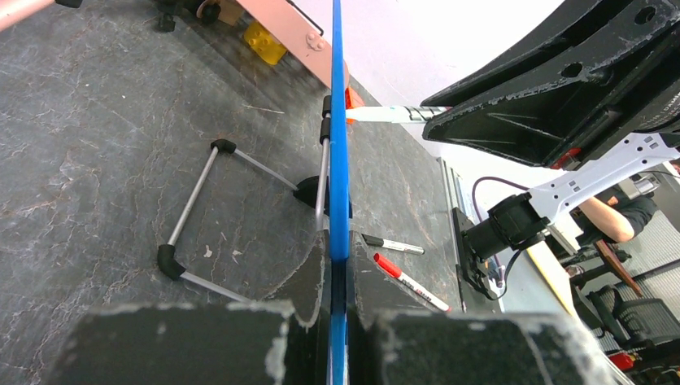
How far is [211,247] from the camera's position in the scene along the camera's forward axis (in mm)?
277

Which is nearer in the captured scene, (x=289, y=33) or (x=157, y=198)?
(x=157, y=198)

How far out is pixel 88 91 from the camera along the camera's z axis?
0.280 meters

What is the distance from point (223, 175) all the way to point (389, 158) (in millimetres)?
383

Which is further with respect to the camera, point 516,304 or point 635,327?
point 635,327

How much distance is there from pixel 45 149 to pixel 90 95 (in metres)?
0.067

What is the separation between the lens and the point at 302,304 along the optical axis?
2.94 inches

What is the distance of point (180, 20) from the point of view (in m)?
0.426

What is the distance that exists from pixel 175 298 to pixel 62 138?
0.444ft

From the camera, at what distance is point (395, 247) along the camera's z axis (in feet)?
1.534

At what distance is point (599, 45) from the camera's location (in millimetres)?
166

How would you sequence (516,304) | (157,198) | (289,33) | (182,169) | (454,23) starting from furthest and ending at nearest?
(454,23) > (516,304) > (289,33) > (182,169) > (157,198)

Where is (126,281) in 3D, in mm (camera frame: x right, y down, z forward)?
(-133, 56, 221)

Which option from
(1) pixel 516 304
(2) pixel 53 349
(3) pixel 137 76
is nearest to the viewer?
(2) pixel 53 349

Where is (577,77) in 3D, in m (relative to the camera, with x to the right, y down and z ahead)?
(0.118, -0.057, 0.171)

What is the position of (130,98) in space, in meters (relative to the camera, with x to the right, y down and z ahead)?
(-0.180, -0.081, 0.305)

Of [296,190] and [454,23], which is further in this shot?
[454,23]

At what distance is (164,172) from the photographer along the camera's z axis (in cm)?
28.6

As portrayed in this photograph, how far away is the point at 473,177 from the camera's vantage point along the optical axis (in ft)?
3.063

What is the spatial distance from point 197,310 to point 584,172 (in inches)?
24.06

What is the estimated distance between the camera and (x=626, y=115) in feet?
0.601

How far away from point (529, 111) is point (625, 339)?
3.115 metres

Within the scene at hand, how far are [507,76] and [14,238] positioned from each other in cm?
28.9
